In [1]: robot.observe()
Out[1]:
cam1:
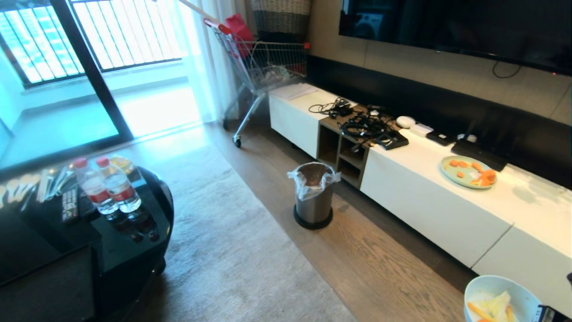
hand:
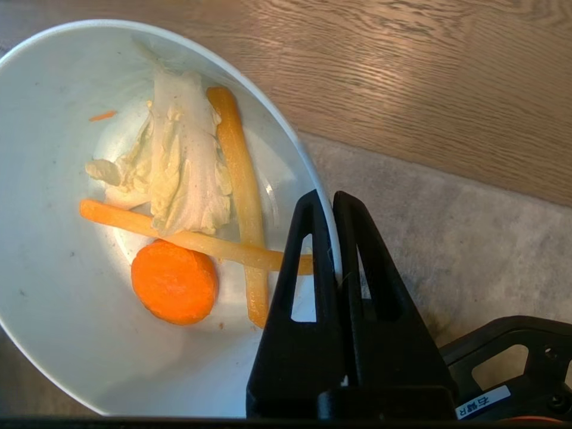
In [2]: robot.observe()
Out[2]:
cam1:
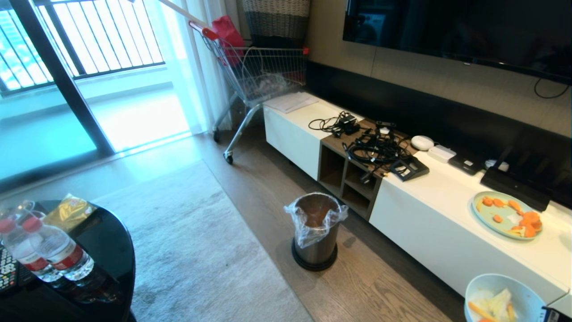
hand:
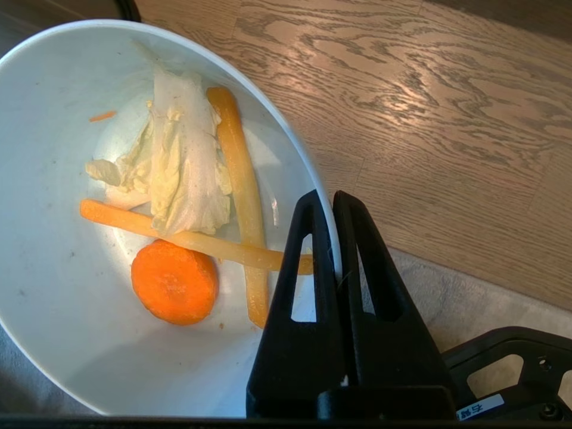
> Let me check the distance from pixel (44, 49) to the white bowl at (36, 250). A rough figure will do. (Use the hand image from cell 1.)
About 7 centimeters.
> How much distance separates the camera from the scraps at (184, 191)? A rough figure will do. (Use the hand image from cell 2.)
About 13 centimeters.
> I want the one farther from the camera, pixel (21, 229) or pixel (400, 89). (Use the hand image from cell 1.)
Pixel (400, 89).
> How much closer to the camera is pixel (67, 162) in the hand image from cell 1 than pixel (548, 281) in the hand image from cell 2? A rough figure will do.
56 centimeters.
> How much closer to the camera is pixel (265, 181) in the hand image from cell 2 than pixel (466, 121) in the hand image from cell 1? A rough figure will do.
54 centimeters.
